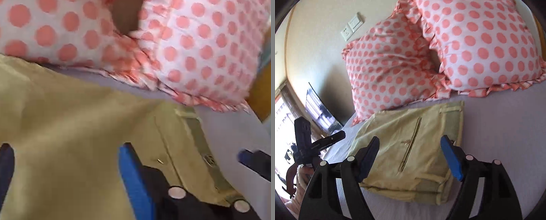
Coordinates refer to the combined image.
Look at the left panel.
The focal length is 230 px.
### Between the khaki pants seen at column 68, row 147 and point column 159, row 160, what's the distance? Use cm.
11.9 centimetres

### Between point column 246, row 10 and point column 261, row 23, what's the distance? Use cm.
12.6 centimetres

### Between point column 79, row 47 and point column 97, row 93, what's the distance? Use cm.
7.9 centimetres

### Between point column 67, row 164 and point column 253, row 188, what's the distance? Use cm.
38.7 centimetres

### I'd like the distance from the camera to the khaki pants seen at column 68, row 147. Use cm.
19.5 centimetres

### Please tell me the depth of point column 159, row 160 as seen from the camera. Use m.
0.273 metres

